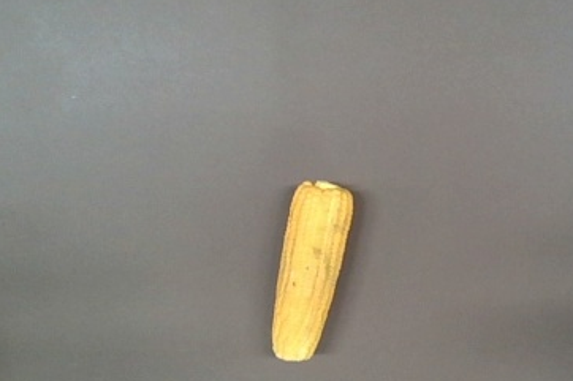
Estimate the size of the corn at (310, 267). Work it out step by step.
True size ≈ 15.6 cm
Endpoints: (293, 361), (326, 183)
Apparent size = √((326 − 293)² + (361 − 183)²) = 181 px
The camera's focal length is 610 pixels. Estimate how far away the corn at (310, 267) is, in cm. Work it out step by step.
Distance from the camera = focal length × true size ÷ apparent size = 610 × 15.6 ÷ 181 = 52.6 cm
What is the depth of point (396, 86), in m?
0.516
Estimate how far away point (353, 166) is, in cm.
52.8
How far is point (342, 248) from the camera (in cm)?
51.0
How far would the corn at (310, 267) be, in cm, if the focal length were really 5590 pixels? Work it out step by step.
Distance from the camera = focal length × true size ÷ apparent size = 5590 × 15.6 ÷ 181 = 481.8 cm
